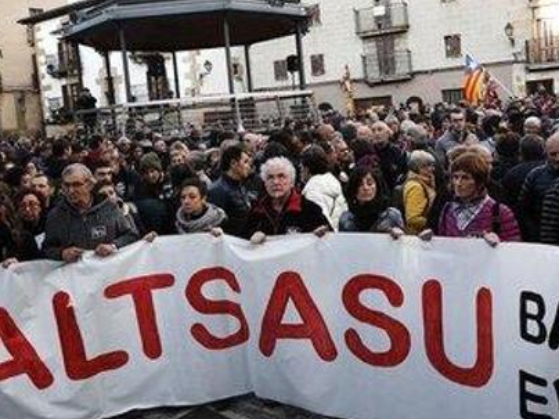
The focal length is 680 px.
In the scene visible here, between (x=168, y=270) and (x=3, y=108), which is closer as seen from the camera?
(x=168, y=270)

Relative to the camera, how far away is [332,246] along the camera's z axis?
372 centimetres

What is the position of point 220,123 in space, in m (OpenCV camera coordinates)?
(-1.43, -2.09, 16.61)

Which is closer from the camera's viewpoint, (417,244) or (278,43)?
(417,244)

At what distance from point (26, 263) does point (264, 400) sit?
1.62m

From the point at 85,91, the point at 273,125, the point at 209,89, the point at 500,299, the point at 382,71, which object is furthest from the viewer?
the point at 209,89

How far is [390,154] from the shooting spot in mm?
7558

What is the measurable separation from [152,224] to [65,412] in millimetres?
1891

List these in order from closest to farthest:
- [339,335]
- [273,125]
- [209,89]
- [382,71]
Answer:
[339,335] → [273,125] → [382,71] → [209,89]

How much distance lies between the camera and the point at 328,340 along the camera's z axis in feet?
12.5

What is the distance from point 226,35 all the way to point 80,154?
23.6ft

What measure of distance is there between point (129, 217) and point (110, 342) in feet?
3.68

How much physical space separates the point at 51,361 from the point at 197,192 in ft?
4.69

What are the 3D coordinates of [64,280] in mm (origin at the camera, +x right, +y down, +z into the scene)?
(-1241, 407, 3959)

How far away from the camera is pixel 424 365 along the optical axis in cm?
346

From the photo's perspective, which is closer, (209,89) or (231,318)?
(231,318)

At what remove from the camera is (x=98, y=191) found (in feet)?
17.1

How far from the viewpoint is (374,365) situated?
366 centimetres

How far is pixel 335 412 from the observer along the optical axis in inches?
152

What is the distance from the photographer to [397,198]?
5.24 meters

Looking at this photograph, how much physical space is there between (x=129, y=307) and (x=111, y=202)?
954mm

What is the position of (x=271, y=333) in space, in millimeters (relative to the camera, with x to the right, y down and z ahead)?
(-43, 731, 4003)

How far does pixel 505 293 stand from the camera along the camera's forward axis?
10.1 ft
